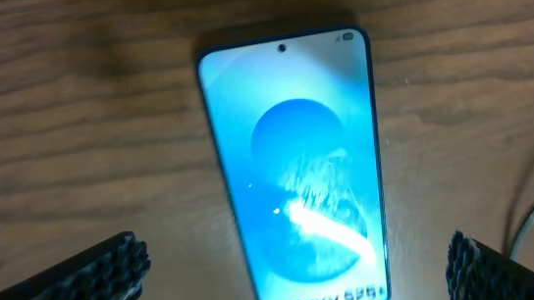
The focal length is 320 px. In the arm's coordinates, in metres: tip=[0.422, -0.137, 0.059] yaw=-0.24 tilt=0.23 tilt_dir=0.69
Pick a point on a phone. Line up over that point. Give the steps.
Phone: at (288, 84)
Where the gripper would land: (280, 180)
Offset right in the picture ≈ 0.003 m
Offset up in the picture ≈ 0.045 m
Picture right, in the arm's axes = (cos(yaw), sin(yaw)) = (cos(-0.24), sin(-0.24)) = (0.971, -0.238)
Picture up, in the arm's axes = (-sin(yaw), cos(yaw)) = (0.238, 0.971)
Move = offset right × picture right + offset up × picture up = 0.003 × (0.971, -0.238) + 0.045 × (0.238, 0.971) = (0.014, 0.043) m
Goal = tip + move = (0.422, -0.137) + (0.014, 0.043) = (0.436, -0.094) m
Distance to move = √(0.014² + 0.043²) = 0.045 m
Lined up before the move (within 0.02 m)? 0.045 ≥ 0.02, so no
